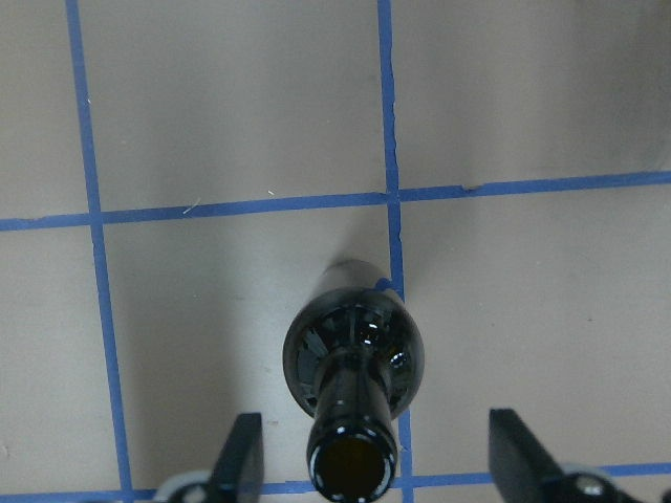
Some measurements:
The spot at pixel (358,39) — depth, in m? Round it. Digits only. 0.37
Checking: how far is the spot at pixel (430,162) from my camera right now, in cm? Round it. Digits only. 38
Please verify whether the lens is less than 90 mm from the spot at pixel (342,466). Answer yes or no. no
